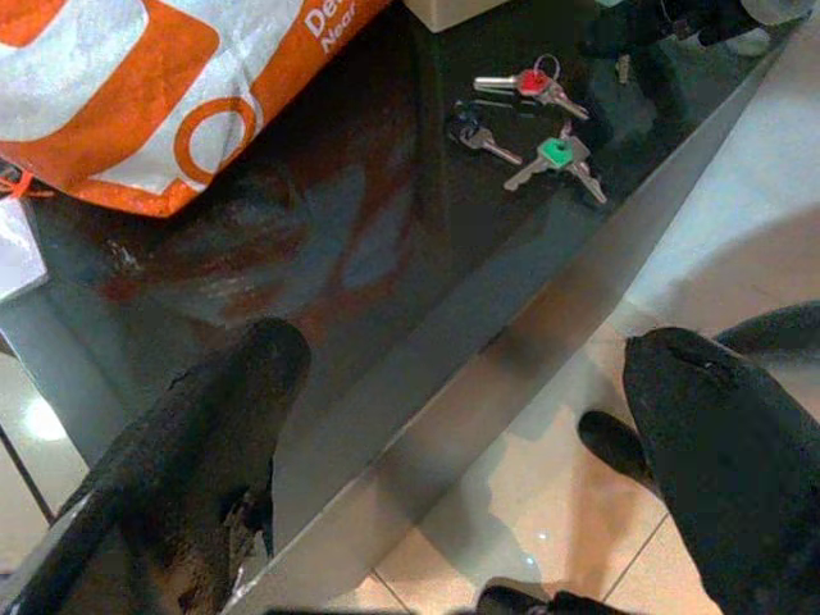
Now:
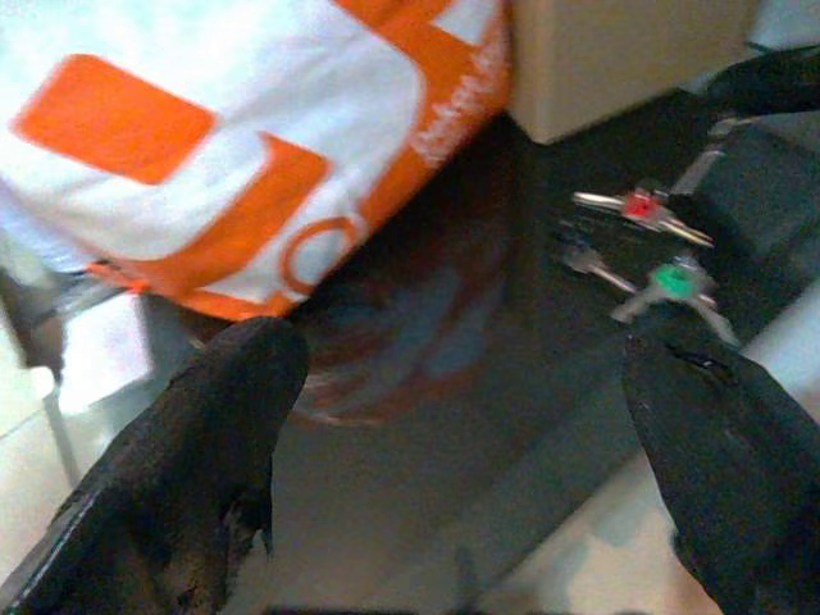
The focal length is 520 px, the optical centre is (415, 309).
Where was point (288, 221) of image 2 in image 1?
[180, 98]
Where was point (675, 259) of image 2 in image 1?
[559, 132]
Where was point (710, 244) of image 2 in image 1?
[587, 116]
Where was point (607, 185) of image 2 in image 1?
[501, 67]
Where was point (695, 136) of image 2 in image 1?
[579, 22]
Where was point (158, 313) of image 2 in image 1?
[48, 215]
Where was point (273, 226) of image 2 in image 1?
[164, 103]
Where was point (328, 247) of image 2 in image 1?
[227, 132]
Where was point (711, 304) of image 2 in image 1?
[587, 170]
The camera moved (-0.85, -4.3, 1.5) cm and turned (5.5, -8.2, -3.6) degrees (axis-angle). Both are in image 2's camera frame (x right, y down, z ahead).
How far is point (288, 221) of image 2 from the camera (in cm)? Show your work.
In image 1: (180, 98)
Lens distortion: small
With the camera's turn undone = (180, 98) rotated by (-5.5, 8.2, 3.6) degrees = (282, 152)
Shift in y = 152 - 221 = -69 px
Pixels from centre = 152 - 309 = -157 px
Depth = (focal length * move down - pixels from centre * move ahead) / shift = (520 * (-4.3) - (-157) * 1.5) / (-69) = (-2236 - (-235.5)) / (-69) = -2000.5 / (-69) = 29.0 cm
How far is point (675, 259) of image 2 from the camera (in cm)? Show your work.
In image 1: (559, 132)
Lens distortion: small
With the camera's turn undone = (559, 132) rotated by (-5.5, 8.2, 3.6) degrees = (648, 190)
Shift in y = 190 - 259 = -69 px
Pixels from centre = 190 - 309 = -119 px
Depth = (focal length * move down - pixels from centre * move ahead) / shift = (520 * (-4.3) - (-119) * 1.5) / (-69) = (-2236 - (-178.5)) / (-69) = -2057.5 / (-69) = 29.8 cm
